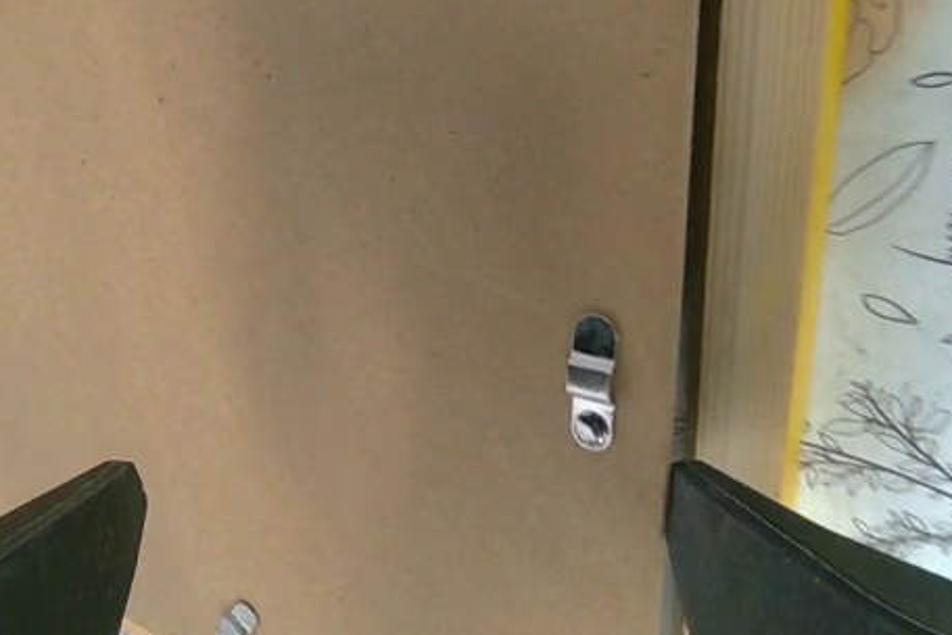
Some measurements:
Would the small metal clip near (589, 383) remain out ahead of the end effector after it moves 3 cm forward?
no
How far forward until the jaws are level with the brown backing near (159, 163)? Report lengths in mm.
Looks like 84 mm.
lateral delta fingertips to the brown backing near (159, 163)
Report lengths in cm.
It comes to 5.7 cm to the left.
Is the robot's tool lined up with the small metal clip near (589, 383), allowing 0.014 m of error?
no
